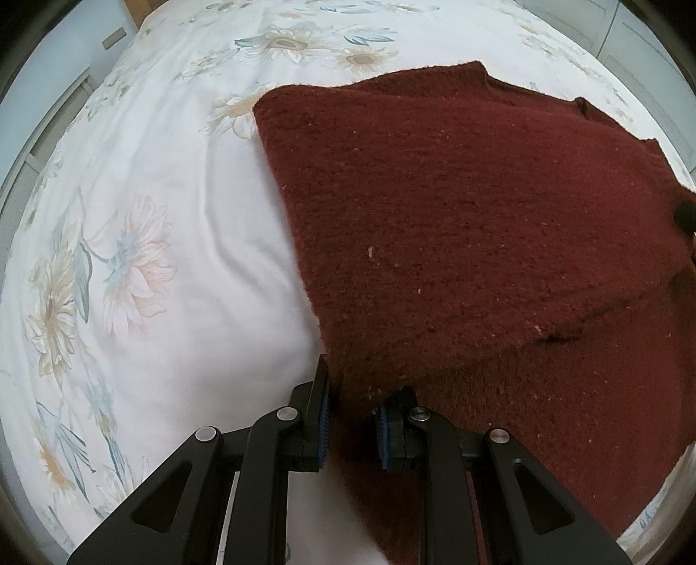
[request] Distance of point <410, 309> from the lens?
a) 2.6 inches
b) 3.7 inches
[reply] b)
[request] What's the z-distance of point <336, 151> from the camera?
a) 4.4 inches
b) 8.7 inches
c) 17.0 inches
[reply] a)
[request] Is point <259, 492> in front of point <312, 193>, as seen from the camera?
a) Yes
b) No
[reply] a)
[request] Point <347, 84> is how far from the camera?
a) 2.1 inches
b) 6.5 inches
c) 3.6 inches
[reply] b)
